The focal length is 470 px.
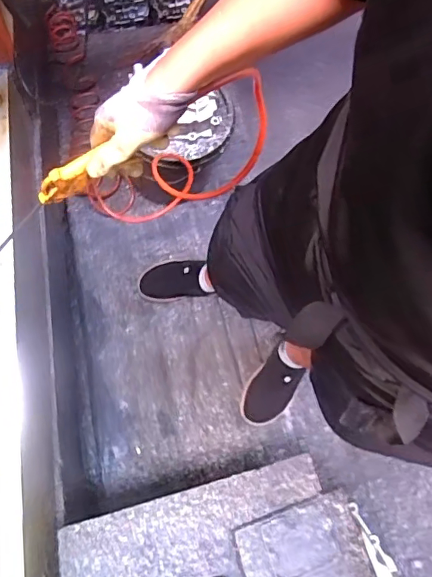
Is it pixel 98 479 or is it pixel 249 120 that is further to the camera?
pixel 249 120

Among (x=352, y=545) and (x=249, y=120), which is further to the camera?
(x=249, y=120)

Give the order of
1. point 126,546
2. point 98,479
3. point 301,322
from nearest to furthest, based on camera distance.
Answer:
1. point 301,322
2. point 126,546
3. point 98,479

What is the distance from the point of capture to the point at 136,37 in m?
1.595

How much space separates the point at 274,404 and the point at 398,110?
1166 mm

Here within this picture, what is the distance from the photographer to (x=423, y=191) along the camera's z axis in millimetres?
283

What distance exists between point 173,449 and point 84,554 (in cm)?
46.0

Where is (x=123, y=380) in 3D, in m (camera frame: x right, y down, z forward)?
(-0.263, 0.220, 1.392)

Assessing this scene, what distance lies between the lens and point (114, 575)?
94.9cm

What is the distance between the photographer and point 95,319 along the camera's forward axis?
1378 millimetres

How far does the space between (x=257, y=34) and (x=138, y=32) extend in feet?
4.792

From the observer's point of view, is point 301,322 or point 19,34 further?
point 19,34

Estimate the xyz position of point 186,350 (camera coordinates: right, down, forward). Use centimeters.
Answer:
(-9.4, 14.3, 142.3)

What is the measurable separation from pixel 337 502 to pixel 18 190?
0.918 meters

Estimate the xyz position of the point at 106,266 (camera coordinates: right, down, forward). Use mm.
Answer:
(-331, -81, 1417)

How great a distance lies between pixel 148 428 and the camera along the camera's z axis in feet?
4.497

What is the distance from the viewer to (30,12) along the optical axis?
1376 mm

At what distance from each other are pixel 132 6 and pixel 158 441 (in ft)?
4.731

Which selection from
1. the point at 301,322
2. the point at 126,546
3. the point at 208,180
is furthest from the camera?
the point at 208,180

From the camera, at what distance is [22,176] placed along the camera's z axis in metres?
1.127

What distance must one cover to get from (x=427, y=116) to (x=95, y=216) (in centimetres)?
125.3

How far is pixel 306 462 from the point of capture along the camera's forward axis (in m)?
1.046

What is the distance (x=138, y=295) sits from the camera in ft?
4.674
